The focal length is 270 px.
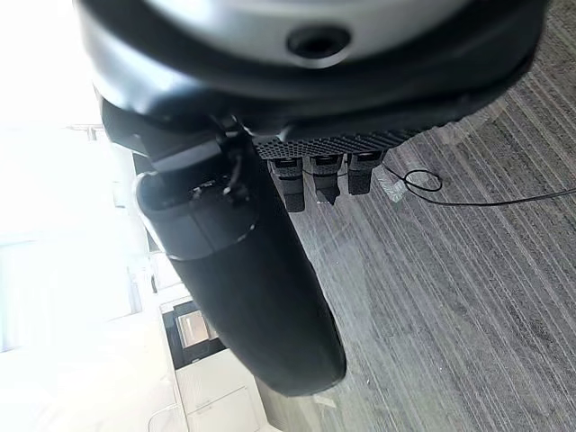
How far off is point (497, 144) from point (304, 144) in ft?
2.410

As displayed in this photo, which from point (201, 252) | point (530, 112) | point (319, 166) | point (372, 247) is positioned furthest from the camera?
point (372, 247)

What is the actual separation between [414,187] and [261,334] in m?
0.862

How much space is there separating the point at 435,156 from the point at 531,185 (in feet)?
0.754

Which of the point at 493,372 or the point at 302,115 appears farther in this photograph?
the point at 493,372

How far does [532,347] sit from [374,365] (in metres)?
0.606

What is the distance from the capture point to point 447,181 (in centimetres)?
73.5

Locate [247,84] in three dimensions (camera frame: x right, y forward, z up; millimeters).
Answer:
(-7, 48, 25)

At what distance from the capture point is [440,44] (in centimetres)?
4.6

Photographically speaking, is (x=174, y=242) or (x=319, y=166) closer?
(x=174, y=242)

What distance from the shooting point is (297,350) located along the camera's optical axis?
73mm

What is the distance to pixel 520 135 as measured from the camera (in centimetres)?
58.5

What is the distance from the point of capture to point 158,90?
49 millimetres

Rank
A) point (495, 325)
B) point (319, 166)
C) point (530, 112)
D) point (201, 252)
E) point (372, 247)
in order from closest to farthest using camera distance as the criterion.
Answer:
point (201, 252)
point (319, 166)
point (530, 112)
point (495, 325)
point (372, 247)

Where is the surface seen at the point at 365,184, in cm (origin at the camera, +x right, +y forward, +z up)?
(4.9, 16.8, 2.5)

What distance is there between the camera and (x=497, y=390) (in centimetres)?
72.3

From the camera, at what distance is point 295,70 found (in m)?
0.048

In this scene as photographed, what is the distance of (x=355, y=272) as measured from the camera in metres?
1.128

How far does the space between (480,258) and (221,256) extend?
825mm

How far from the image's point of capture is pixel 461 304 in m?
0.767

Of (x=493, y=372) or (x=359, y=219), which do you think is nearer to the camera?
(x=493, y=372)

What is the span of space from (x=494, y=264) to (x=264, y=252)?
0.807 meters

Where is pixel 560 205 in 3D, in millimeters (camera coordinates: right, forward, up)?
(556, 551, 41)
